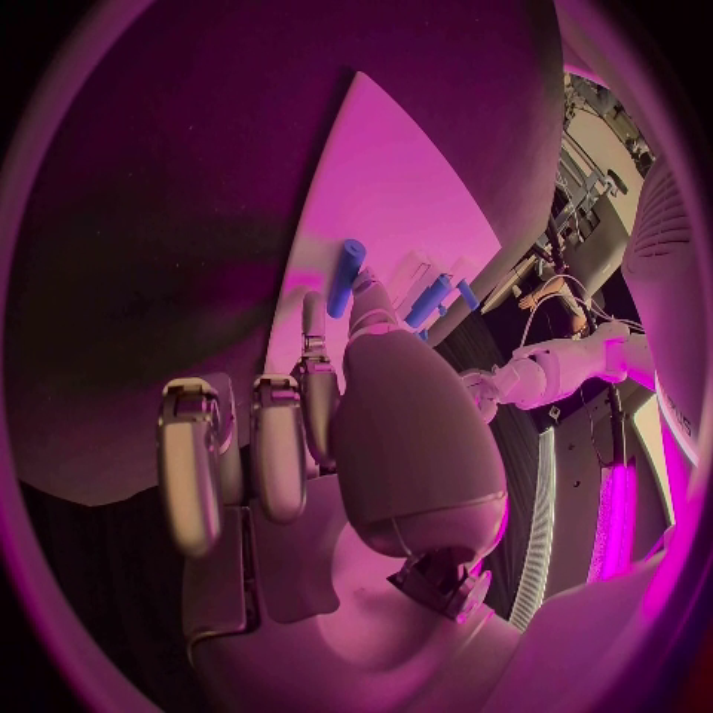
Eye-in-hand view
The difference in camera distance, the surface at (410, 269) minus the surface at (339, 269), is 4.5 cm.
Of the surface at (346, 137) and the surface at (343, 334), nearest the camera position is the surface at (346, 137).
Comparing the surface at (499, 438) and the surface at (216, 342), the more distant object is the surface at (499, 438).
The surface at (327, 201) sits 8.9 cm from the camera.
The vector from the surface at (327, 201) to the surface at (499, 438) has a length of 203.5 cm.
